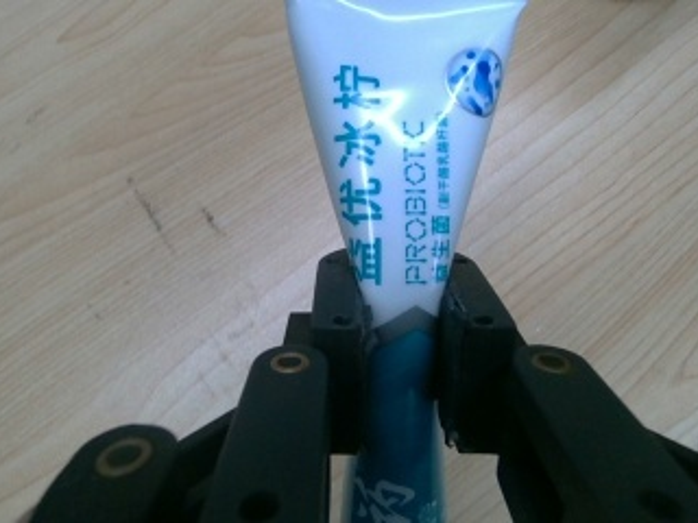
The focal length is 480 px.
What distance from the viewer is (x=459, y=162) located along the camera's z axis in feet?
0.28

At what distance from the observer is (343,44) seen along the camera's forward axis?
0.08m

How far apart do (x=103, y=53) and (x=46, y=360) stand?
0.14 meters

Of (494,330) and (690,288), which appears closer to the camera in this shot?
(494,330)

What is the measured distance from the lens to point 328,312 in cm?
8.2

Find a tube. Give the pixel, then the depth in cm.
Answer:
[395, 140], 8.2 cm

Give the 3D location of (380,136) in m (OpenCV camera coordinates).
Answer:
(0.005, -0.022, 0.082)

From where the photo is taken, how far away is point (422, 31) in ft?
0.25

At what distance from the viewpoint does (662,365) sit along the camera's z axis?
189 mm

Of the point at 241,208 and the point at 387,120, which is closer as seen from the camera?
the point at 387,120

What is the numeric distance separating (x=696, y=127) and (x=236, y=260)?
20.9 cm

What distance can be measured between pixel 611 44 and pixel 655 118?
4.0cm

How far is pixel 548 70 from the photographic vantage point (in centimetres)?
21.3

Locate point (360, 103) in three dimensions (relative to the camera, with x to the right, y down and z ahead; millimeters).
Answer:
(2, -27, 80)

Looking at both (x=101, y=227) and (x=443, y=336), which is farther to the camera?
(x=101, y=227)

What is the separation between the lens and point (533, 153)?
0.678 ft

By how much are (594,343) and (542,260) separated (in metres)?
0.04

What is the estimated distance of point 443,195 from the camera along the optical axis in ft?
0.28
